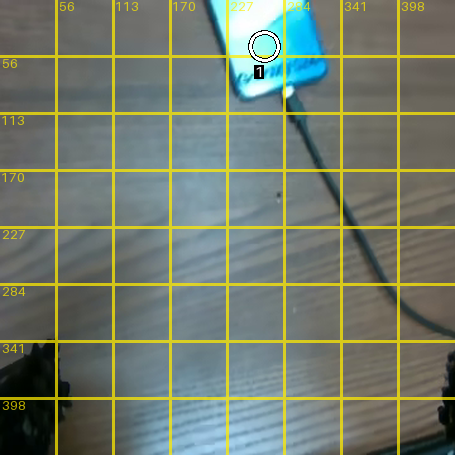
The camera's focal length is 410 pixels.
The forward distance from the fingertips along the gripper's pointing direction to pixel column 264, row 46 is 0.26 metres.
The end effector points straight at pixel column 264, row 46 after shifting 0.01 metres right and 0.06 metres up.
